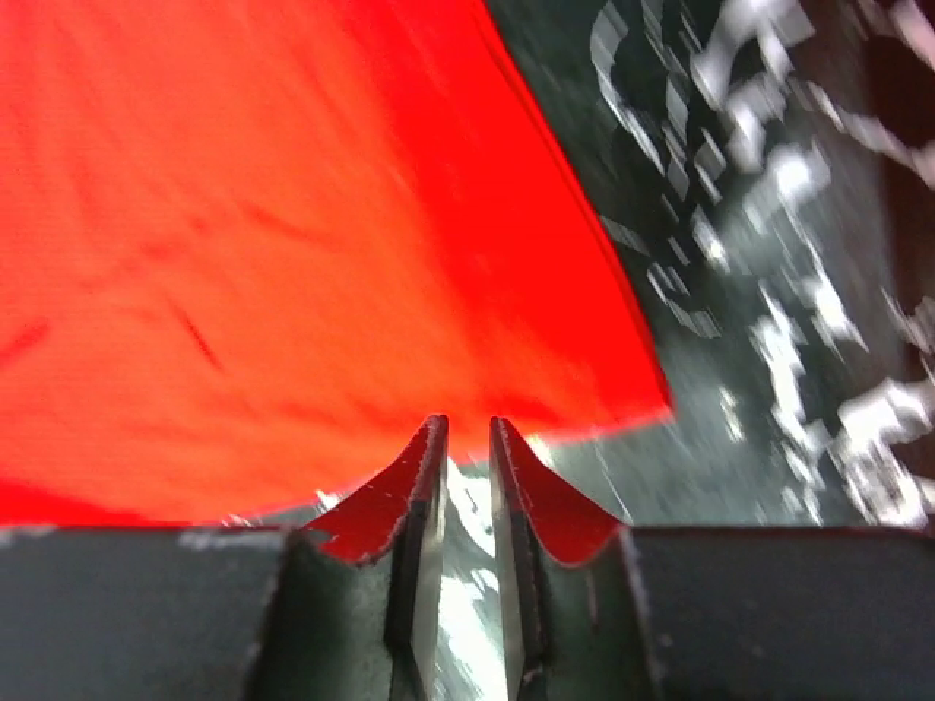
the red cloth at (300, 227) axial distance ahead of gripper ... 0.087 m
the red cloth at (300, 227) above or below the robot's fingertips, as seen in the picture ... above
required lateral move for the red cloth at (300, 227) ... left
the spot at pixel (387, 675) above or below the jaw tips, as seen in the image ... below
